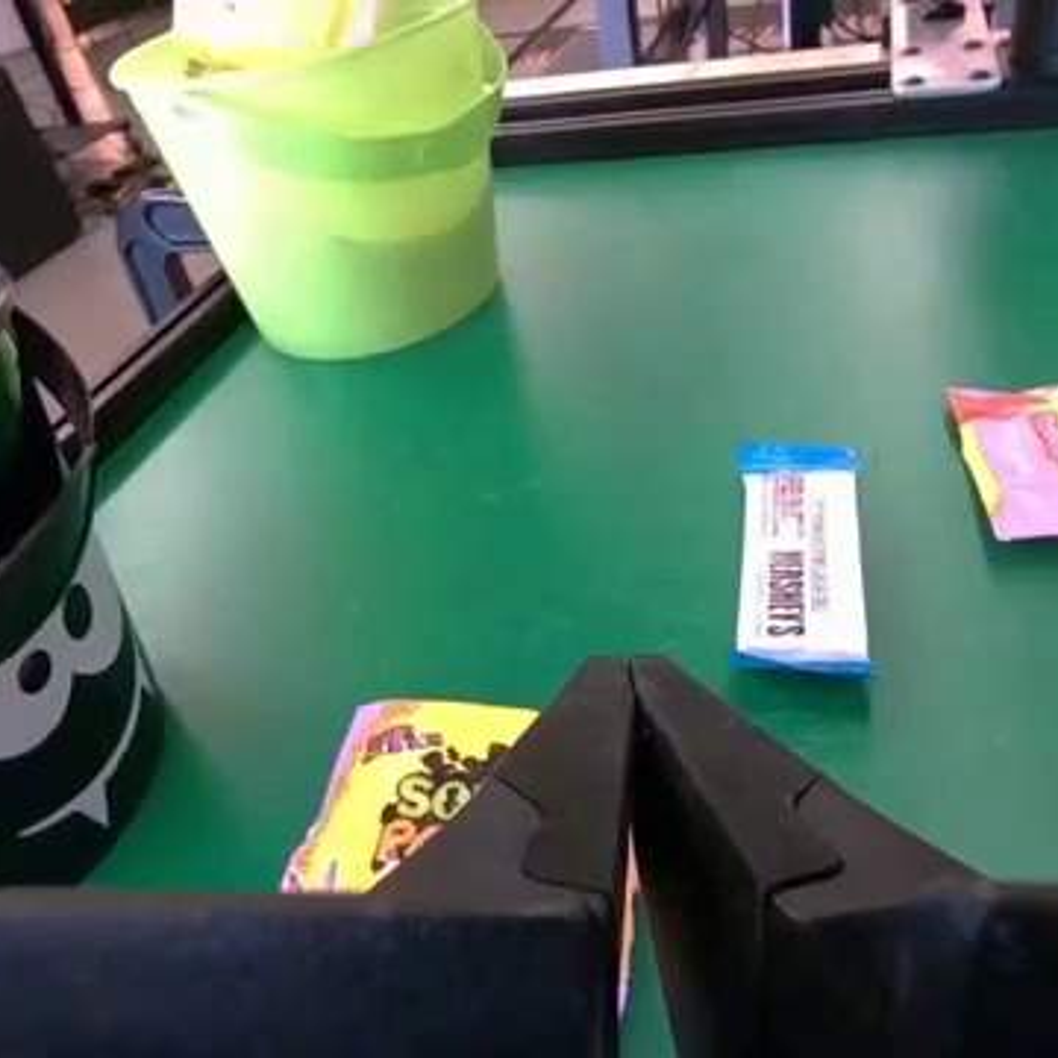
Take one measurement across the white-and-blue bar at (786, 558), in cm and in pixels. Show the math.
True size ≈ 2.9 cm
Opposite edges: (742, 558), (859, 558)
Apparent size = 859 − 742 = 117 px
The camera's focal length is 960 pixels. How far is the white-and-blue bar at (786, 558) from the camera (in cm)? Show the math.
Depth = focal length × true size / apparent size = 960 × 2.9 / 117 = 23.8 cm
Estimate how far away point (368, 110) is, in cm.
32.3
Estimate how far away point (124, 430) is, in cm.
37.2
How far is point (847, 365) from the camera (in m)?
0.32
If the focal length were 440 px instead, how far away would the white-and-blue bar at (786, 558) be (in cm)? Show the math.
Depth = focal length × true size / apparent size = 440 × 2.9 / 117 = 10.9 cm
